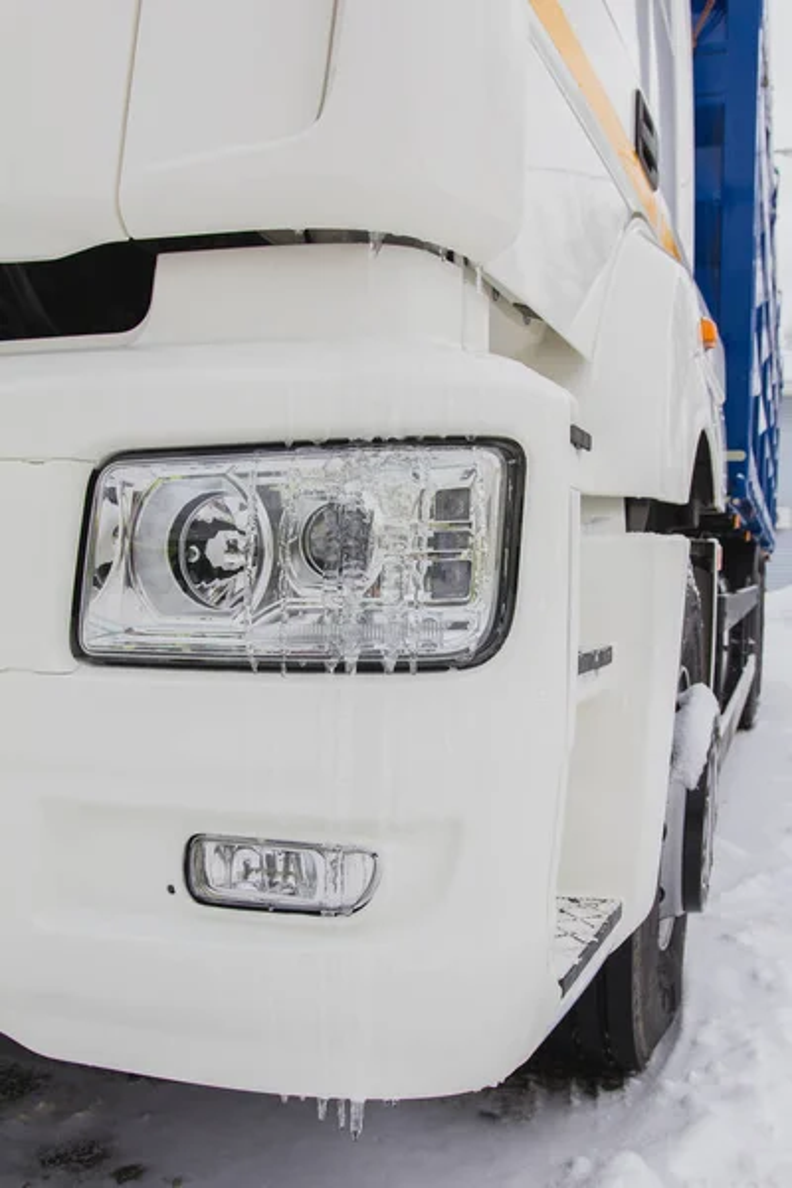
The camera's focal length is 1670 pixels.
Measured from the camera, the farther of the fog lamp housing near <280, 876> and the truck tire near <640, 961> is the truck tire.
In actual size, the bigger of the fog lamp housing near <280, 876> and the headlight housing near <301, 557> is the headlight housing.
